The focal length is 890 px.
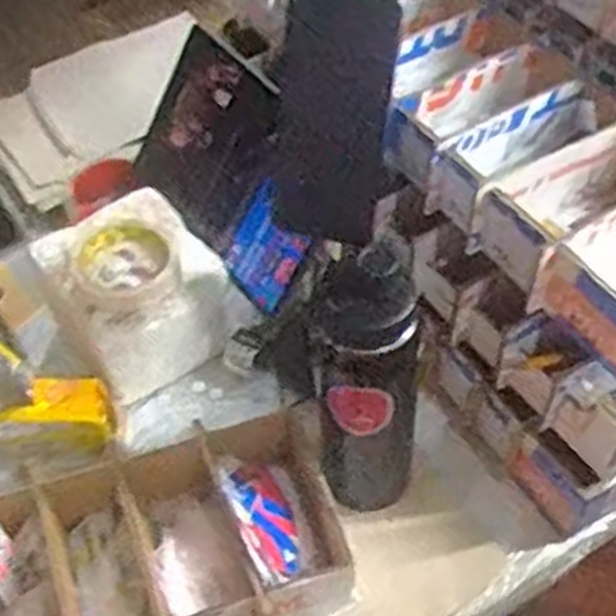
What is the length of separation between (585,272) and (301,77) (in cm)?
25.7

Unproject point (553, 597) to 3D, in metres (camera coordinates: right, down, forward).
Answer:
(0.436, 0.514, 1.519)

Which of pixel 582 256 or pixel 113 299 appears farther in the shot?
pixel 113 299

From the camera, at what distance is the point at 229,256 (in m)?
0.844

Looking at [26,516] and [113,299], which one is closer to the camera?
[26,516]

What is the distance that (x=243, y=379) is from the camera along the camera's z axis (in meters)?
0.879

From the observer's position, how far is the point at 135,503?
2.390ft

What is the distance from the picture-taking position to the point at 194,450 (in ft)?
2.450

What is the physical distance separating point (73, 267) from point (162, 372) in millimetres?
126

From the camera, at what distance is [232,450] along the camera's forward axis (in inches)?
30.00

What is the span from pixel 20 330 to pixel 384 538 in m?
0.444

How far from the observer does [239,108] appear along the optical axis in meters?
0.837

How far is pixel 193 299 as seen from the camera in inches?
32.45

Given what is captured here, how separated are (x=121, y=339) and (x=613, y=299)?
42.4 cm

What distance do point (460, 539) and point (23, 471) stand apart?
38.7 centimetres

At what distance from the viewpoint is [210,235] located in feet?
2.820

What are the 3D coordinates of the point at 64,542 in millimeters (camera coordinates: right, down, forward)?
(-198, 192, 726)

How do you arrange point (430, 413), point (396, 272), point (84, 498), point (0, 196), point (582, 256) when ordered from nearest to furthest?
point (396, 272)
point (582, 256)
point (84, 498)
point (430, 413)
point (0, 196)

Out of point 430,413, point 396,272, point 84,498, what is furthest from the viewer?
point 430,413

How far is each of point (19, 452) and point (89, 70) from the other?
621 millimetres

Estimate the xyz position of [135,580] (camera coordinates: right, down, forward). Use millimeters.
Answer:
(-134, 212, 687)

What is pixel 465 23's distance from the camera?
0.846 m

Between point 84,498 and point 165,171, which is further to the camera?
point 165,171
